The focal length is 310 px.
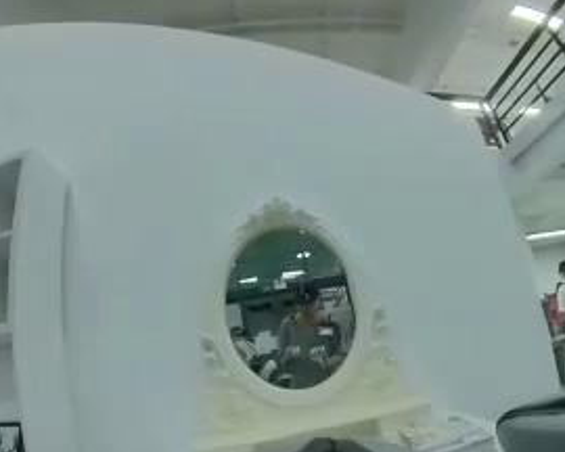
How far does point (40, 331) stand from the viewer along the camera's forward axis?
87.3 cm

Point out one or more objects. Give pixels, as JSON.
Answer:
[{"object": "mirror", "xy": [289, 310]}]

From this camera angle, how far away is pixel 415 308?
3.357ft

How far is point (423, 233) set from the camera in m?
1.145

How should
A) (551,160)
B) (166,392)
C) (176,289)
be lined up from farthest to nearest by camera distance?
1. (551,160)
2. (176,289)
3. (166,392)

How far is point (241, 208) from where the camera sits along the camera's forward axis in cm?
117.4

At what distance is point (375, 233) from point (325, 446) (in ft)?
3.619

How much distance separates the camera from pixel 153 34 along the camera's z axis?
157.8 cm

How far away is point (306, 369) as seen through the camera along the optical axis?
0.963 meters

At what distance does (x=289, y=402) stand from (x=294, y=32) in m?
5.612

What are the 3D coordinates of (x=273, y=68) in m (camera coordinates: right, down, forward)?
(-0.056, -0.745, 1.472)

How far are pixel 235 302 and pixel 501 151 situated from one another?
177.98 inches

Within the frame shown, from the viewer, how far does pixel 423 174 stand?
1.259 metres

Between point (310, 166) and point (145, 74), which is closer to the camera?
point (310, 166)

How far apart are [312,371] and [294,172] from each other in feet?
2.425

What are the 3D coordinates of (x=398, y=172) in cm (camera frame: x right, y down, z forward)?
(46.9, -23.1, 125.4)

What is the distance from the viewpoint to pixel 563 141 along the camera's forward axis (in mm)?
2753
